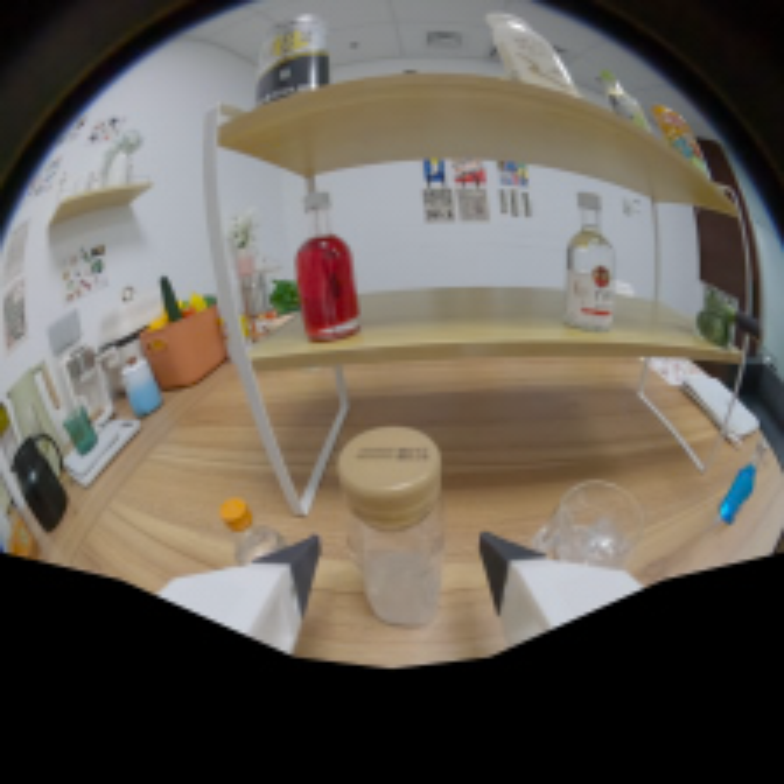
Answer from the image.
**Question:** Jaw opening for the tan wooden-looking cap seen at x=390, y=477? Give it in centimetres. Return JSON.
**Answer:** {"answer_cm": 3.4}

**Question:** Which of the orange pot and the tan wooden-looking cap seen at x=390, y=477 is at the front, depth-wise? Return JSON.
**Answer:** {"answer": "tan wooden-looking cap"}

